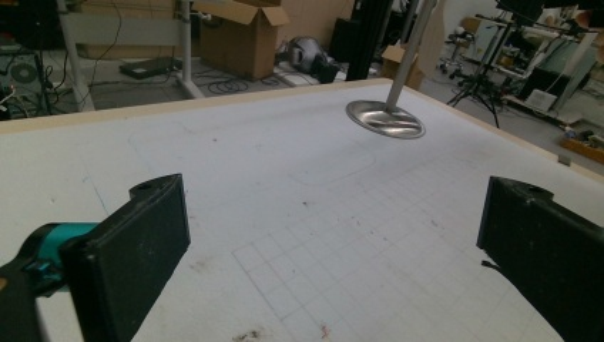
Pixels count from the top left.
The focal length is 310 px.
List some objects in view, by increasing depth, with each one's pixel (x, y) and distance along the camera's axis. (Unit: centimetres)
- round metal stand base: [373, 116]; 55.4 cm
- black flat device: [141, 70]; 202.8 cm
- cardboard box: [240, 39]; 221.0 cm
- black tripod: [479, 83]; 304.8 cm
- office chair: [460, 39]; 355.1 cm

